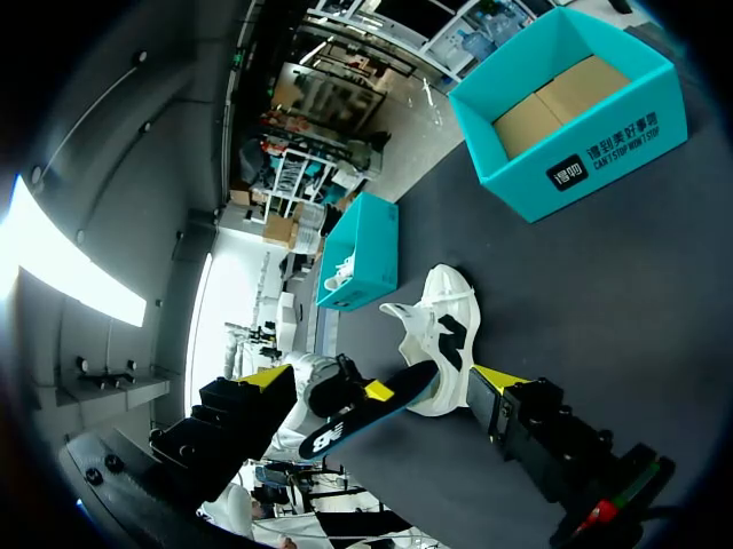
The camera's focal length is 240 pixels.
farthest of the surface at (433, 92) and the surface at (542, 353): The surface at (433, 92).
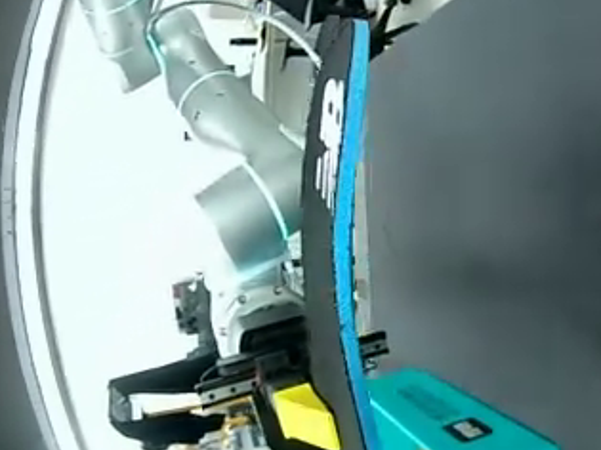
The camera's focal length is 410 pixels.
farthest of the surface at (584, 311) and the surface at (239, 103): The surface at (239, 103).
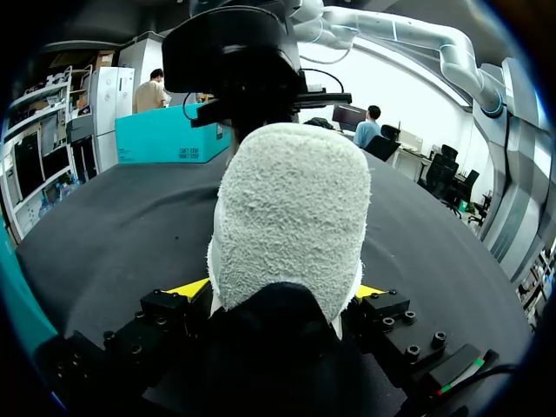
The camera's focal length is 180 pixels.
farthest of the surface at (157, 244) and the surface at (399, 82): The surface at (399, 82).
